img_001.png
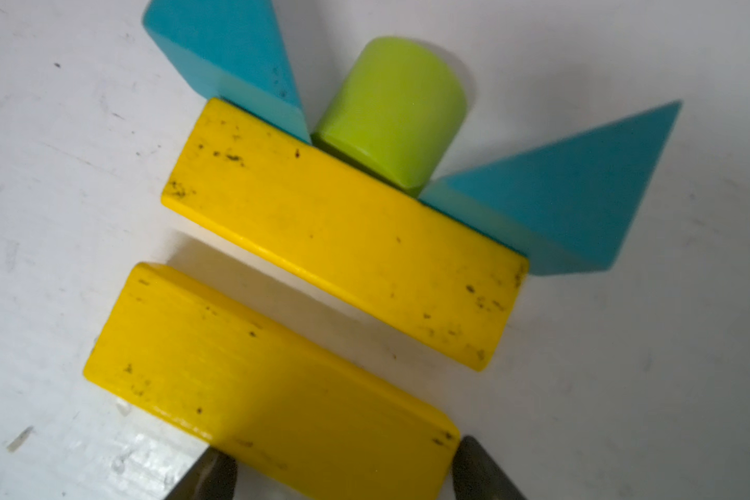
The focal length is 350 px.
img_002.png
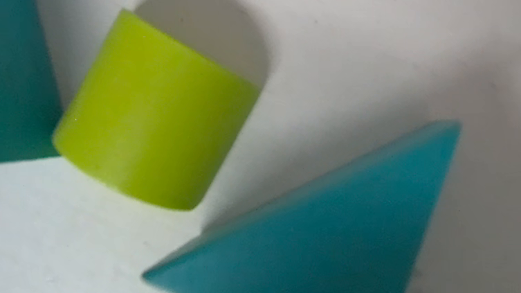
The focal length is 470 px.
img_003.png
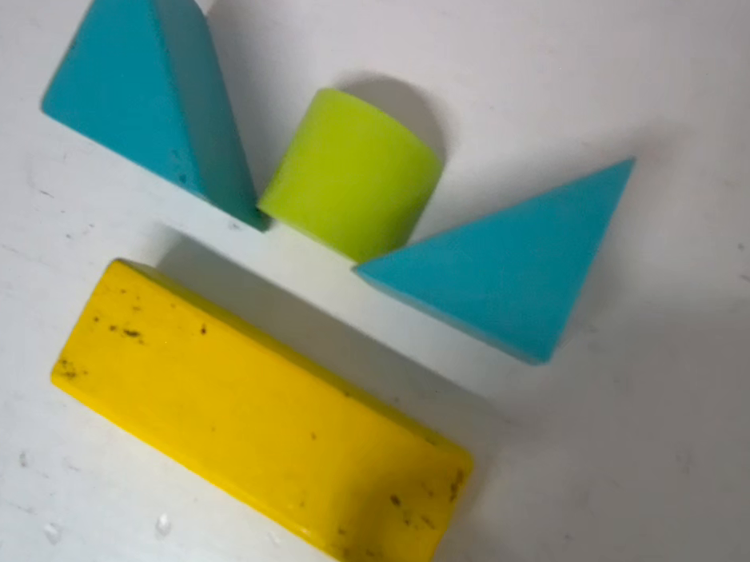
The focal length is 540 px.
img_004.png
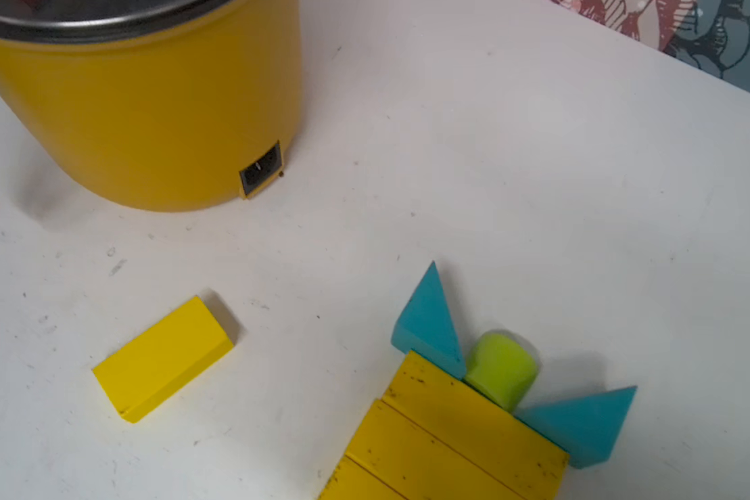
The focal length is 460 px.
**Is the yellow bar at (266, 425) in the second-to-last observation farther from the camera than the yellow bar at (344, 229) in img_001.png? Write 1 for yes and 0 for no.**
1

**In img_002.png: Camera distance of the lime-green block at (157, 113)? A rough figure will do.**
Approx. 91 millimetres

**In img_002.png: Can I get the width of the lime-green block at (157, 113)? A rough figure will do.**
Approx. 31 millimetres

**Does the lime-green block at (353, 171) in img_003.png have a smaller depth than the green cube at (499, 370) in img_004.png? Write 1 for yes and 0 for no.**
1

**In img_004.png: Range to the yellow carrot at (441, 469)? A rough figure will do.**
Approx. 215 millimetres

